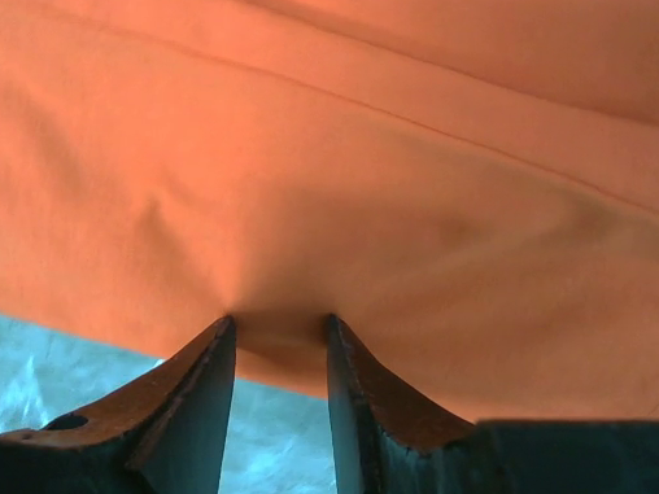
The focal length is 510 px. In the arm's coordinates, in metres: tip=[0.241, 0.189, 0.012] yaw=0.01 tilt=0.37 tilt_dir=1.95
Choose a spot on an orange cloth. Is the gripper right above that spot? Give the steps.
Orange cloth: at (444, 154)
Going straight down, the gripper lands at: (280, 327)
Error right in the picture ≈ 0.041 m
Error up in the picture ≈ 0.053 m
Picture right, in the arm's axes = (cos(yaw), sin(yaw)) = (cos(0.01), sin(0.01)) = (1.000, 0.010)
Picture up, in the arm's axes = (-sin(yaw), cos(yaw)) = (-0.010, 1.000)
Move = error right × picture right + error up × picture up = 0.041 × (1.000, 0.010) + 0.053 × (-0.010, 1.000) = (0.040, 0.053) m
New position = tip + move = (0.241, 0.189) + (0.040, 0.053) = (0.281, 0.242) m
Distance to move = √(0.040² + 0.053²) = 0.066 m
Lined up (within 0.02 m)? 0.066 ≥ 0.02, so no
